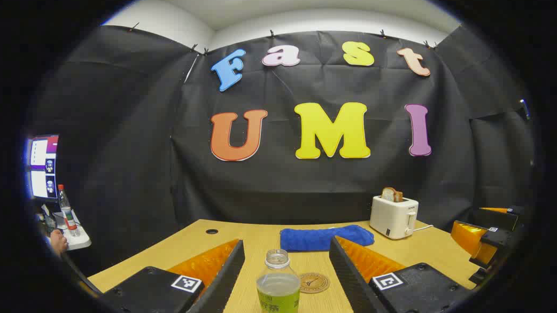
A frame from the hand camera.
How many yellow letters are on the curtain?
There are two yellow letters on the curtain.
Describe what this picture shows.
A robot gripper's view of a wooden table with several objects on it, in front of a black curtain hung with colourful letters.
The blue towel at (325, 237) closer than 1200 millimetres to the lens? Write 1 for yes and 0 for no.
1
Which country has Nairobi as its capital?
Nairobi is the capital of Kenya.
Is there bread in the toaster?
Yes, bread is sticking out of the top of the toaster.
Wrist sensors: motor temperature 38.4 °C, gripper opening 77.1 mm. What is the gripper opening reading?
The gripper opening reads 77.1 mm.
